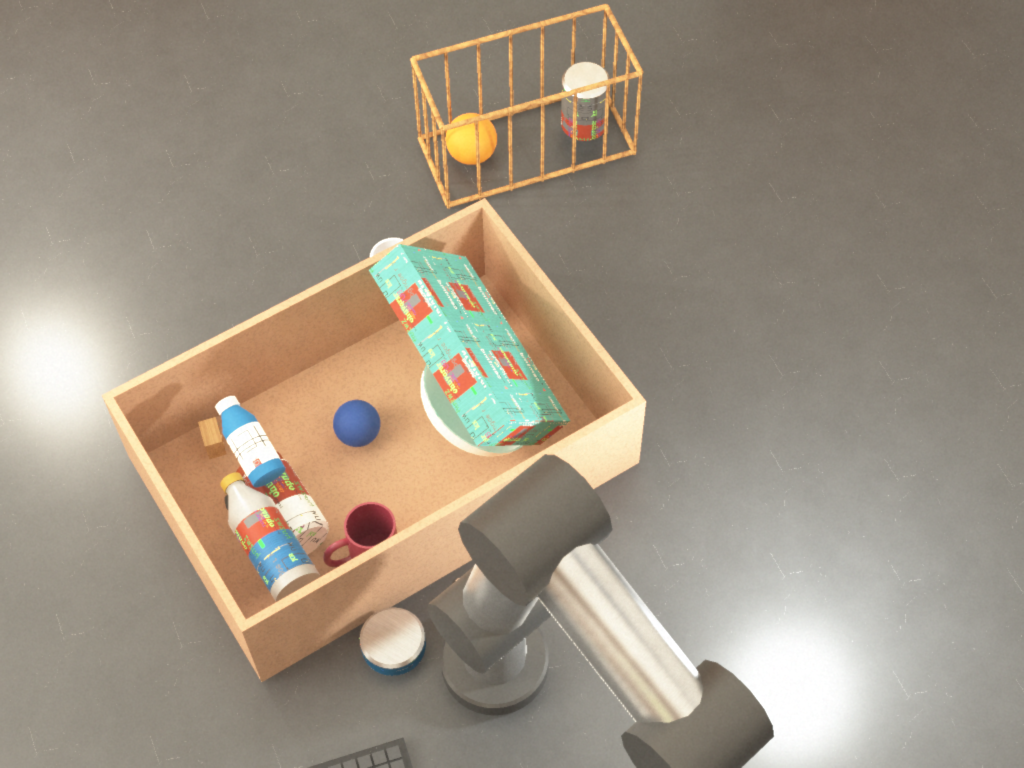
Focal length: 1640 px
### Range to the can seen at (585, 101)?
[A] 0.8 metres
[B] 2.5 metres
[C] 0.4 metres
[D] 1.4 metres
[B] 2.5 metres

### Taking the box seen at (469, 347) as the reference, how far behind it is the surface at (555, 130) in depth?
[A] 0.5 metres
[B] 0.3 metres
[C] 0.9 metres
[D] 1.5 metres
[A] 0.5 metres

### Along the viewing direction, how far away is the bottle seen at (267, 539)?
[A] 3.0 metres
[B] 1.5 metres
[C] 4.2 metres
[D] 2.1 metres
[D] 2.1 metres

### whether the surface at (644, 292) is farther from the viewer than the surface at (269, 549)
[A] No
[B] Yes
[B] Yes

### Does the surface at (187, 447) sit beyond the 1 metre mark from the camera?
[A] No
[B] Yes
[B] Yes

